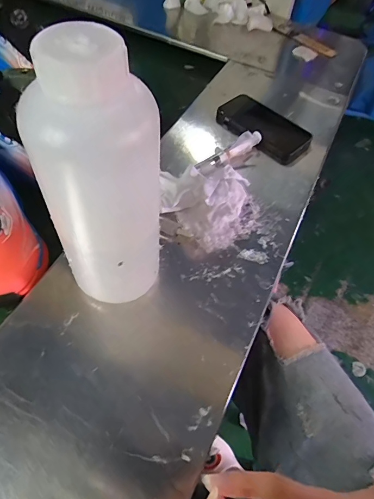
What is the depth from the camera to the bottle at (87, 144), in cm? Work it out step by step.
Edge pixels: (51, 24), (151, 287)
Actual size across the view ~ 22.1 cm
Size in pixels = sqrt((151 - 51)**2 + (287 - 24)**2) = 281 px
Focal length ~ 360 px
Depth = focal length * actual size / size in pixels = 360 * 22.1 / 281 = 28.3 cm
